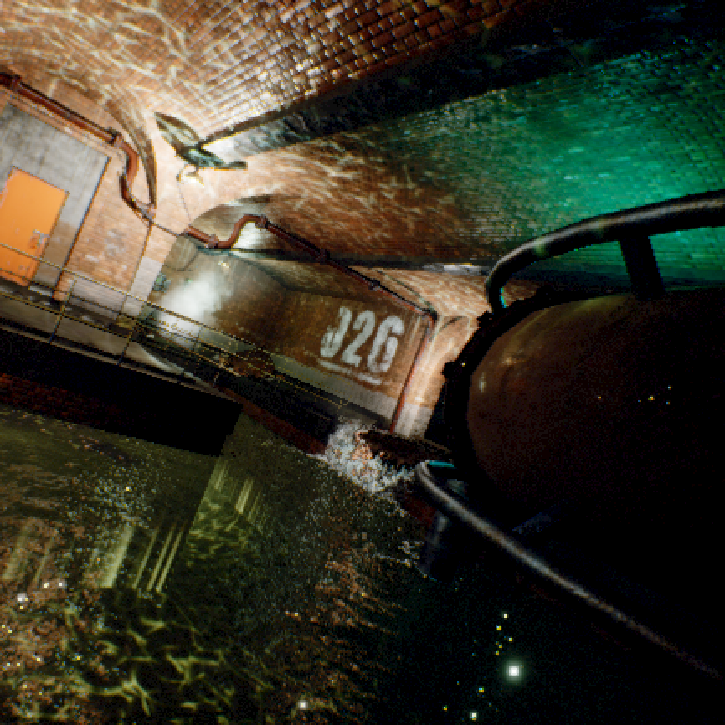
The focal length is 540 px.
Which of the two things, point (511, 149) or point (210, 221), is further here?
point (210, 221)

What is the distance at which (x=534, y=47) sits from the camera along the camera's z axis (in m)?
4.41

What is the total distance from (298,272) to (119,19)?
14.4 m

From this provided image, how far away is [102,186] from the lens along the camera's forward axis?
10697 mm

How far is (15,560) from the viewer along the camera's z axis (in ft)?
30.2

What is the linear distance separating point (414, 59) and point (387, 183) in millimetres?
4172

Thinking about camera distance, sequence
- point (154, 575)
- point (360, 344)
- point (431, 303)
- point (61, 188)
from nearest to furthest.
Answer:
point (61, 188) < point (154, 575) < point (431, 303) < point (360, 344)

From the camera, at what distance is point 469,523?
1.84 metres

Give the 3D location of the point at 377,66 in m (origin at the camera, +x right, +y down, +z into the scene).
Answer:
(0.14, -3.14, 5.60)

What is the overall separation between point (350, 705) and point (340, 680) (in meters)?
0.64

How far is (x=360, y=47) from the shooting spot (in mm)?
5477

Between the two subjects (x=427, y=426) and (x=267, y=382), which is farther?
(x=267, y=382)

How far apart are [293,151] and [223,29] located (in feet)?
8.63

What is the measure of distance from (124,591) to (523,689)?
7.79m

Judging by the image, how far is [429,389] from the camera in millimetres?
17452

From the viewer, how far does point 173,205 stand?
37.4ft

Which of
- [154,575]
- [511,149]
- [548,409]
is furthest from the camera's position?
[154,575]

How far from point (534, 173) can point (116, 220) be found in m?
8.56

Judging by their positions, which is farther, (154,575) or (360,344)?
(360,344)

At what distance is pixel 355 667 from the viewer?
12.4m

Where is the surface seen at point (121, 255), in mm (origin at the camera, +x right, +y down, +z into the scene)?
(-5359, -2386, 11346)

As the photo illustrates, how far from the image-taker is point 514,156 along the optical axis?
711 centimetres

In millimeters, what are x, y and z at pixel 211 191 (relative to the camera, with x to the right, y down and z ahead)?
(-3356, -3791, 11471)
